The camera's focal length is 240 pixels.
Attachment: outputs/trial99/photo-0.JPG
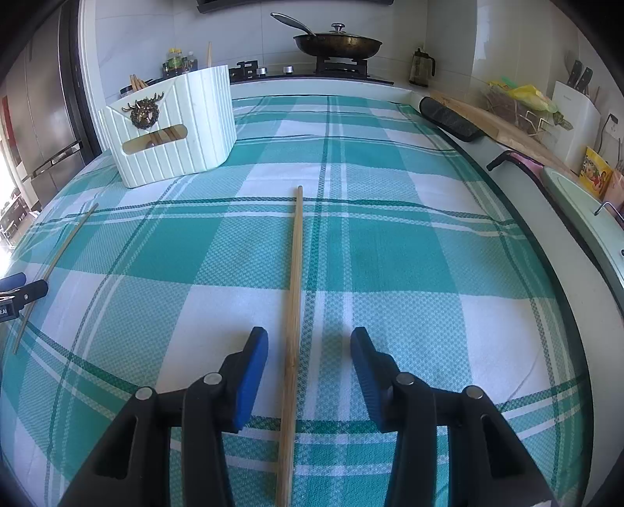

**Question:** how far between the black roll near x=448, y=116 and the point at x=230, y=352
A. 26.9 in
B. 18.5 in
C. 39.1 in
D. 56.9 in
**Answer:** B

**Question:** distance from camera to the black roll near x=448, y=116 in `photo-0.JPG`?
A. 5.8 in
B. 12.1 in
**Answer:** B

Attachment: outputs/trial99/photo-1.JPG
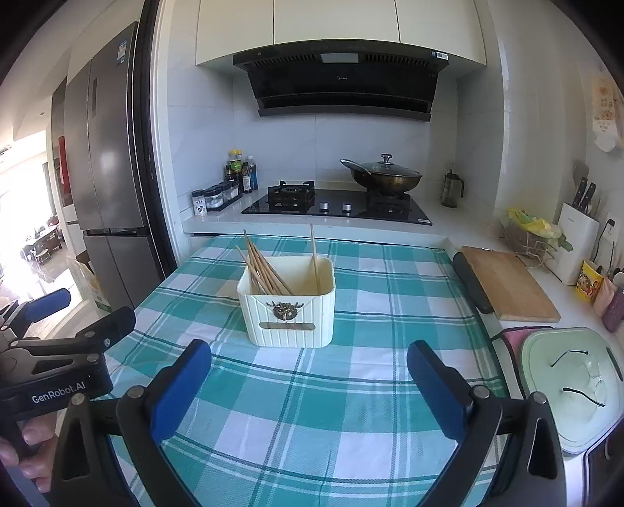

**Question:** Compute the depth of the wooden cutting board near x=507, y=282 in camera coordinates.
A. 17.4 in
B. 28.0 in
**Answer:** A

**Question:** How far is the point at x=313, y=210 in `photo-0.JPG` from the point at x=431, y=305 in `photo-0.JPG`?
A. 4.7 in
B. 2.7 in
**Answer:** A

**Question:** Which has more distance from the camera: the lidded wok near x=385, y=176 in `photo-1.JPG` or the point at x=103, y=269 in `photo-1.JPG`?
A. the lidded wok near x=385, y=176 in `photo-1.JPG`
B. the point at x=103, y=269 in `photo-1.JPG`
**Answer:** B

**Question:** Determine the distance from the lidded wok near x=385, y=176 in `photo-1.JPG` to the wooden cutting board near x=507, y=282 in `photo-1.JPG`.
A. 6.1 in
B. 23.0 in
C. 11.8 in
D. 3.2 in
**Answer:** B

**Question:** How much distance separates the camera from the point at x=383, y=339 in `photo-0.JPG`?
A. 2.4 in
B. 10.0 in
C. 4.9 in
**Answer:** C

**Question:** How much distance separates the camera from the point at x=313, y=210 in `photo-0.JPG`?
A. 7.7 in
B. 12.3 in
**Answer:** A

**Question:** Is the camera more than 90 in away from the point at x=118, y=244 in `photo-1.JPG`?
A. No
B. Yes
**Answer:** A

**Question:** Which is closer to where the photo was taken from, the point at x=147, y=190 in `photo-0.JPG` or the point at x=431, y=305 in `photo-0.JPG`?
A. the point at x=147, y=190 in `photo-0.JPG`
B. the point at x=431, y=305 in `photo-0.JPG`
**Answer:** B

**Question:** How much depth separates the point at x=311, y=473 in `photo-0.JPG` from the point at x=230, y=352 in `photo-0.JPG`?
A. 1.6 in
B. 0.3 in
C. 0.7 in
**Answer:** A

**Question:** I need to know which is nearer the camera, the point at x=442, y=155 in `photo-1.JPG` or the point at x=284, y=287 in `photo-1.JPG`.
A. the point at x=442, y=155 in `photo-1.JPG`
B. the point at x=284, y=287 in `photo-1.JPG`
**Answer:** B

